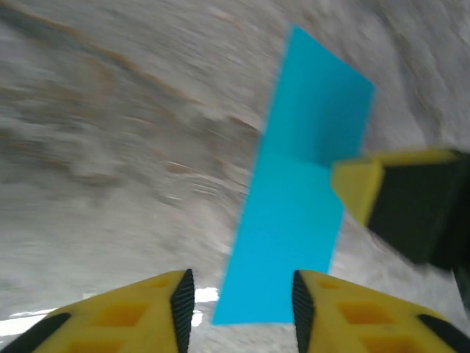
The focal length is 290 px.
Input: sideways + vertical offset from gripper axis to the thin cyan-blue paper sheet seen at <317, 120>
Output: Right by 0.052 meters / up by 0.020 meters
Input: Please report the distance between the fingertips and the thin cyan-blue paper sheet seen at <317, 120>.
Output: About 0.142 meters
